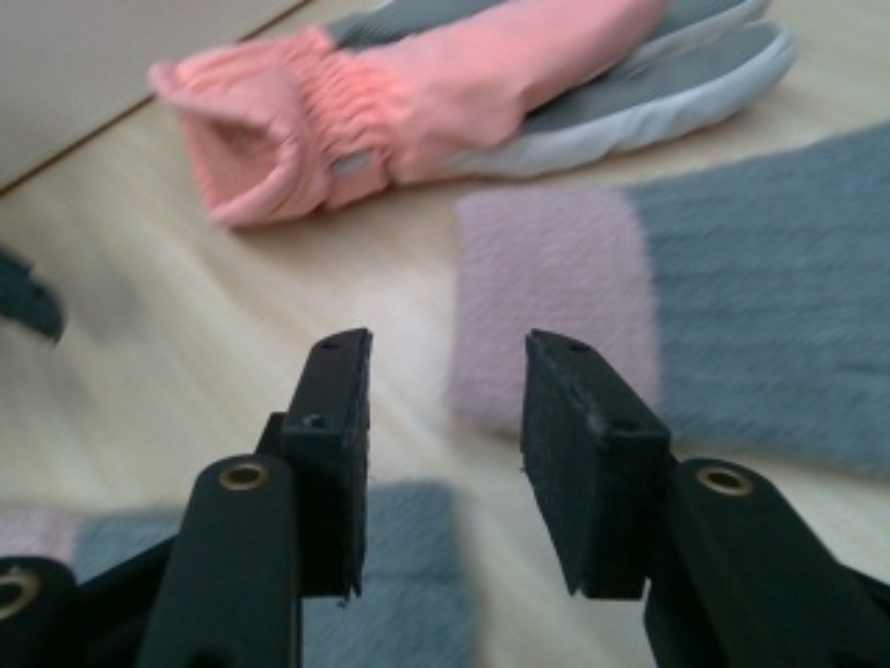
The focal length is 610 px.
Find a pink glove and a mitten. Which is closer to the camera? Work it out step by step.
Pink glove: pixel (318, 123), depth ≈ 18.8 cm
Mitten: pixel (763, 279), depth ≈ 16.5 cm
Compare the depths: 16.5 < 18.8
Answer: mitten
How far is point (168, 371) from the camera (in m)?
0.20
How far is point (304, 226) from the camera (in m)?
0.22
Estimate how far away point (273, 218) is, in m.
0.19
